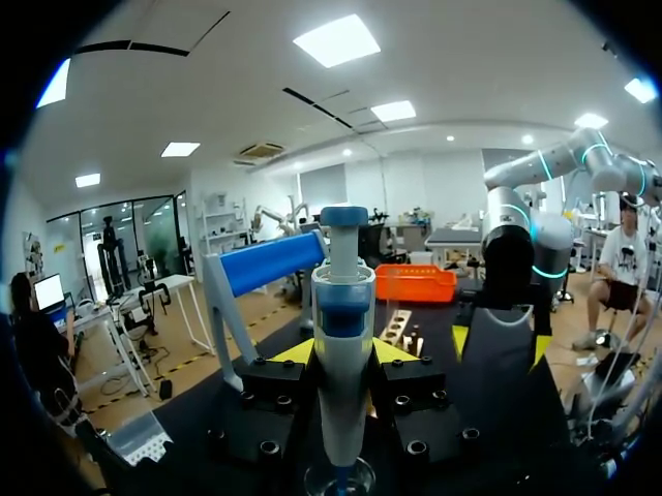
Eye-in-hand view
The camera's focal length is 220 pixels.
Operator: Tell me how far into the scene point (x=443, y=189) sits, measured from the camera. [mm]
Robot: approx. 4709 millimetres
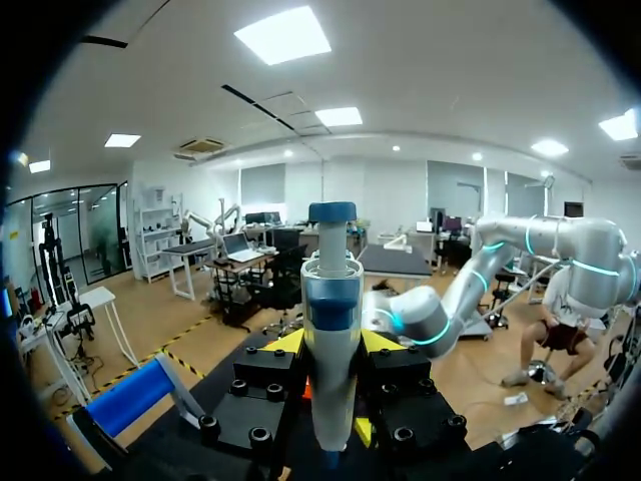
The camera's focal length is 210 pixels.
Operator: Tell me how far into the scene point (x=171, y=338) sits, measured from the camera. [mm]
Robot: approx. 1695 millimetres
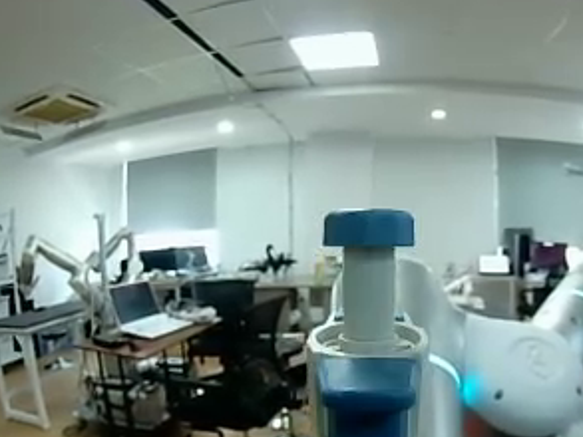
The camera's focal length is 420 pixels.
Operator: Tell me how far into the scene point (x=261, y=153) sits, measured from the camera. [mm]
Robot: approx. 5683 millimetres
